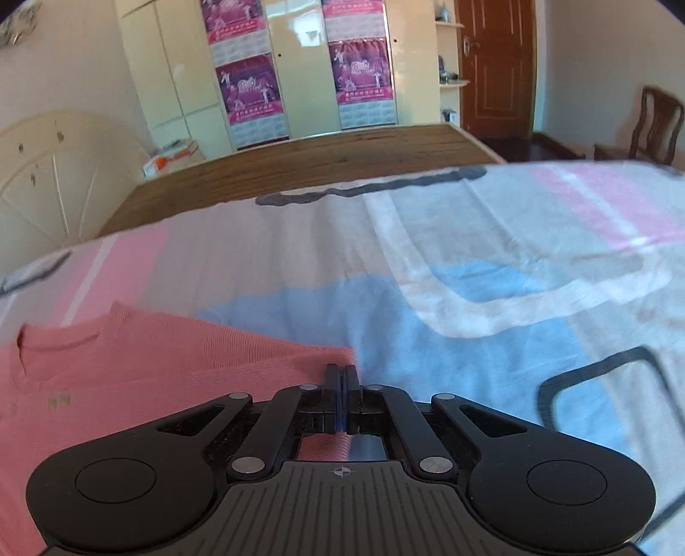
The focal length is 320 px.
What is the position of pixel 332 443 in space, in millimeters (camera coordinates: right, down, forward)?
(-3, 60, 120)

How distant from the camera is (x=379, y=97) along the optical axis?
6.100 feet

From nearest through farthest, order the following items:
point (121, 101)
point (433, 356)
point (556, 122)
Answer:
point (433, 356)
point (121, 101)
point (556, 122)

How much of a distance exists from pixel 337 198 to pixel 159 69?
2.273 meters

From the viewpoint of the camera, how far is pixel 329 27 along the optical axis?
1488mm

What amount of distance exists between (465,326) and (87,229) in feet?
5.512

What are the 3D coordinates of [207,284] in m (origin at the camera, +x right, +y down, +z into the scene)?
(-0.100, -0.010, 0.228)

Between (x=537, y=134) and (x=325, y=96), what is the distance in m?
2.139

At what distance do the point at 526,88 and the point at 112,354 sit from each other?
332.5 centimetres

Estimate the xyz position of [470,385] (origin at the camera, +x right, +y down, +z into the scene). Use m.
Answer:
(0.065, 0.044, 0.146)

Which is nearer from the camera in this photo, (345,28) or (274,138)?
(345,28)

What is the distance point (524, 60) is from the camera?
6.210 ft

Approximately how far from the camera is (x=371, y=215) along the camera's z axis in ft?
0.845

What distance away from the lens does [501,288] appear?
0.605ft

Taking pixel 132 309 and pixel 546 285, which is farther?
pixel 132 309

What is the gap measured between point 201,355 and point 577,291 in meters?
0.247

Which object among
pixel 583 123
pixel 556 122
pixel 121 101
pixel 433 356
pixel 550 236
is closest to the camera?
pixel 433 356

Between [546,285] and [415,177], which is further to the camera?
[415,177]

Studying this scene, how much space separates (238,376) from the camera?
0.164m

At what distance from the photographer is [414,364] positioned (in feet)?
0.524

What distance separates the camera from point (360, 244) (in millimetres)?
232

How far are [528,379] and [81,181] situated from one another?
179.1 centimetres

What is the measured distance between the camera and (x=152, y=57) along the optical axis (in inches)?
55.97
